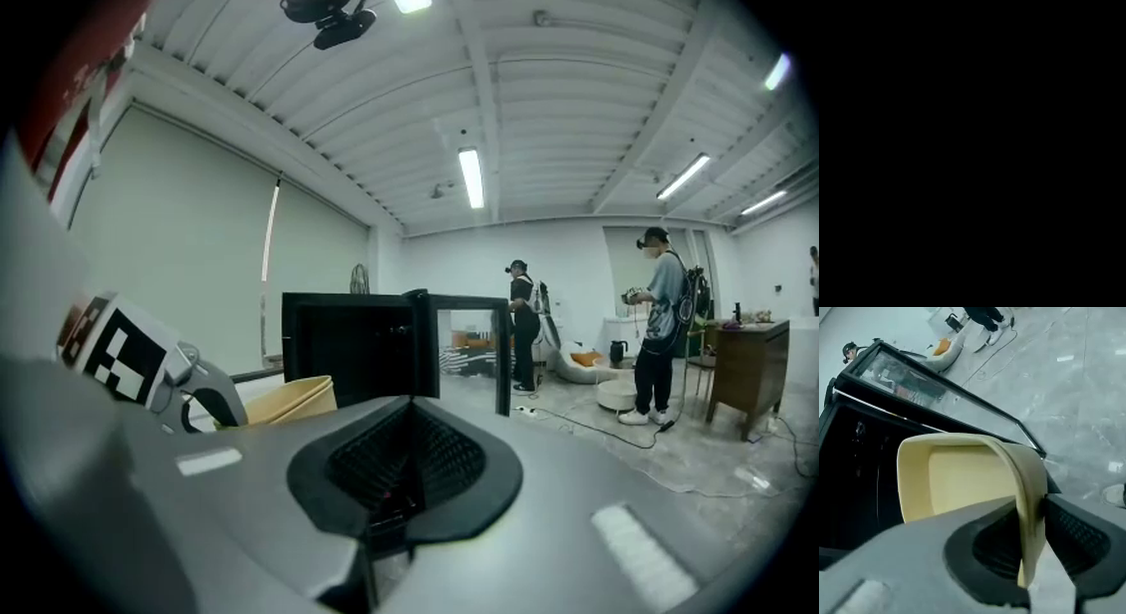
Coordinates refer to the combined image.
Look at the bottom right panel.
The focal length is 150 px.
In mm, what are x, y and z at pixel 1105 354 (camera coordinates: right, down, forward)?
(879, -729, 586)

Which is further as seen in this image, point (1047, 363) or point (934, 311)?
point (934, 311)

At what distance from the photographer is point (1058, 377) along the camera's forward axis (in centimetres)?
89.2

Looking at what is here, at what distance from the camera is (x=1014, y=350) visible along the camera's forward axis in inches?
52.73

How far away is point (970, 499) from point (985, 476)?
0.113ft

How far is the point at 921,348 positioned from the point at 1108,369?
12.097 feet

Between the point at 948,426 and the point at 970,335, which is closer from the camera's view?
the point at 948,426

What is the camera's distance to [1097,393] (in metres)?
0.655

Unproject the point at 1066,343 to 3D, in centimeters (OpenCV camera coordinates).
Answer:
(73.2, -99.4, 84.5)

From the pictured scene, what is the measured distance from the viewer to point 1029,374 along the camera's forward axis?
112.8 cm

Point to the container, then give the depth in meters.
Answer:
(962, 481), 0.165 meters

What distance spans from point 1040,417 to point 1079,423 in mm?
309

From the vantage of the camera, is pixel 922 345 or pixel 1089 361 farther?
pixel 922 345

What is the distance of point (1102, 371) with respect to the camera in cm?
61.8

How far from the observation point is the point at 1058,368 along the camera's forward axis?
2.941 feet

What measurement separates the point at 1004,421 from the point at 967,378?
4.345 feet

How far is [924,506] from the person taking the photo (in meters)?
0.202

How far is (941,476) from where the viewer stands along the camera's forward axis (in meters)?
0.182
